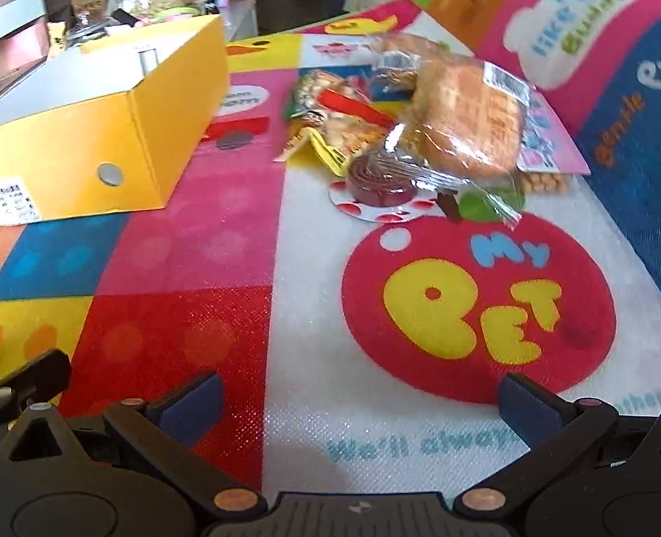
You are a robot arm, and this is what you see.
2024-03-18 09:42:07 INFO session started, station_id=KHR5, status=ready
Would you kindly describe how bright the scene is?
Brightly lit
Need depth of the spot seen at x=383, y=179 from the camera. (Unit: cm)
Roughly 21.7 centimetres.
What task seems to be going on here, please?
Possibly picking up or sorting packaged items
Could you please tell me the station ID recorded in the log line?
KHR5
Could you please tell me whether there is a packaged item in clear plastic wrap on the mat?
Yes, there is.
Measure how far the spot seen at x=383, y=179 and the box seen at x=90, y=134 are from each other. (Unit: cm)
16.3 centimetres
